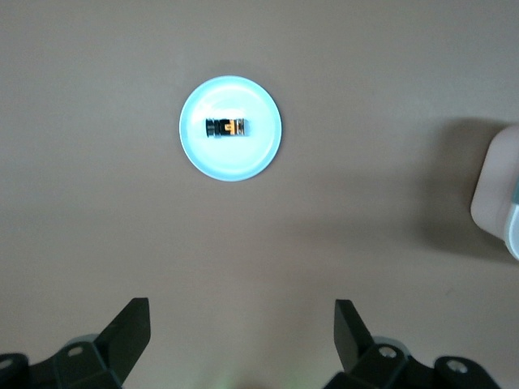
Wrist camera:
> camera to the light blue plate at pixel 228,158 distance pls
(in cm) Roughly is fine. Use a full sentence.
The camera sees the light blue plate at pixel 228,158 at a depth of 59 cm.
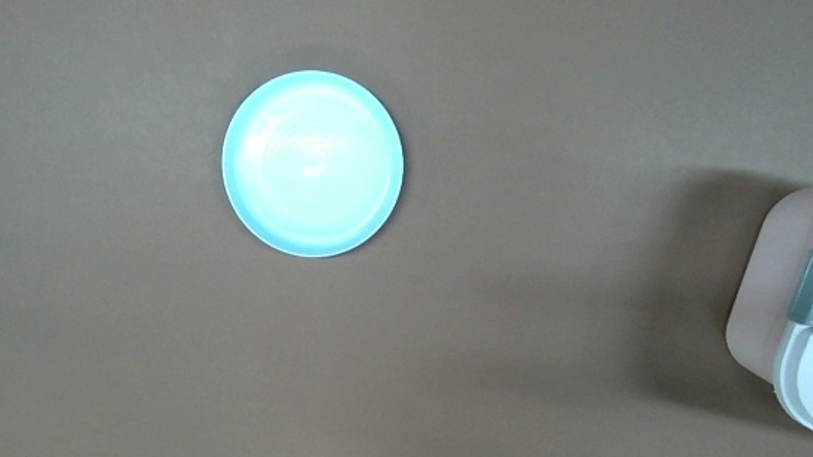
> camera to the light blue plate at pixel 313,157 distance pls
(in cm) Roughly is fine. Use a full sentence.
The camera sees the light blue plate at pixel 313,157 at a depth of 59 cm.
